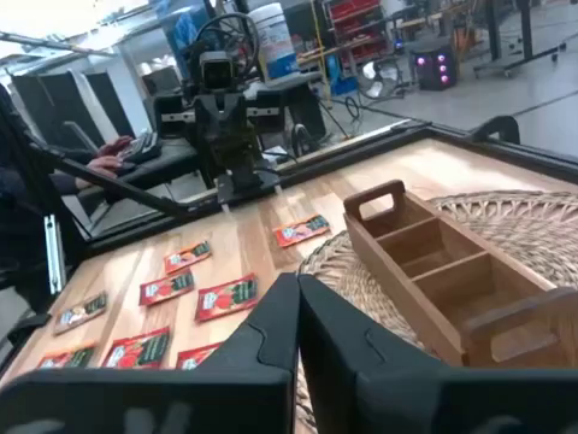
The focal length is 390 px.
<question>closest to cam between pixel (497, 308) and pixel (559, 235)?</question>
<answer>Pixel (497, 308)</answer>
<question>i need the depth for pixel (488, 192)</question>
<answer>19.8 inches</answer>
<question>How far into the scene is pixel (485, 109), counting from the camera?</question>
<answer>131.7 inches</answer>
